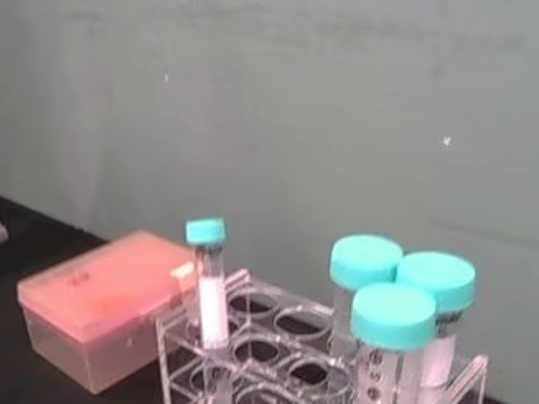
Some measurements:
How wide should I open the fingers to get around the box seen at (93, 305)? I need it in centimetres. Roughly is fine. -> 11 cm
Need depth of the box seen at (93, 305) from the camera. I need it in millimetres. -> 428 mm
